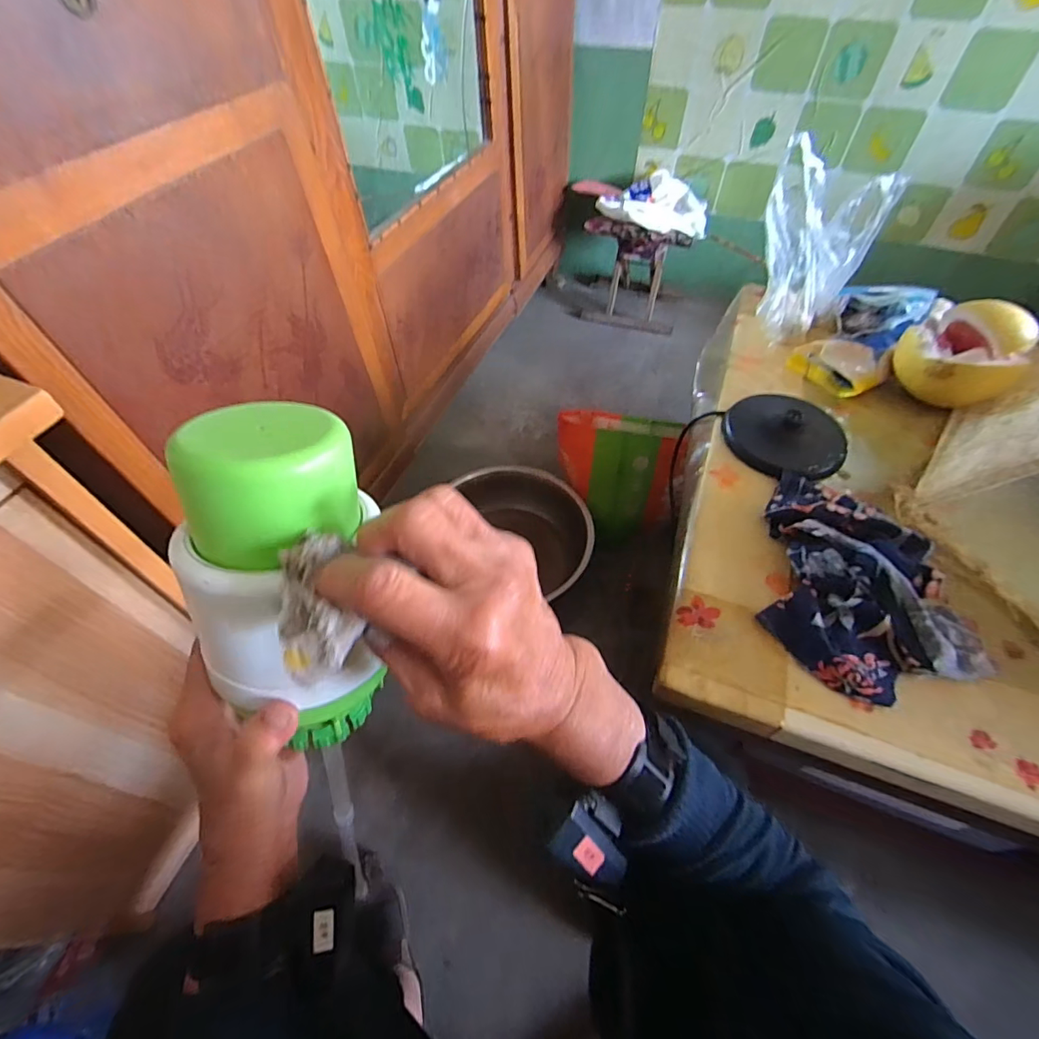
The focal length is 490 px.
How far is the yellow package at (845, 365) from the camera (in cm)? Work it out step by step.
Opposite edges: (793, 352), (883, 381)
Physical span ~ 14.0 cm
Span in the image = sqrt((883 - 793)**2 + (381 - 352)**2) = 95 px
Distance = focal length * physical span / span in the image = 490 * 14.0 / 95 = 72.2 cm
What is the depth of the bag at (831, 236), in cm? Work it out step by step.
Opposite edges: (842, 175), (769, 338)
Physical span ~ 26.0 cm
Span in the image = sqrt((842 - 769)**2 + (338 - 175)**2) = 179 px
Distance = focal length * physical span / span in the image = 490 * 26.0 / 179 = 71.2 cm
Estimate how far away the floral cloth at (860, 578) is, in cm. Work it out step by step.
Opposite edges: (769, 534), (989, 658)
Physical span ~ 25.8 cm
Span in the image = sqrt((989 - 769)**2 + (658 - 534)**2) = 253 px
Distance = focal length * physical span / span in the image = 490 * 25.8 / 253 = 50.0 cm
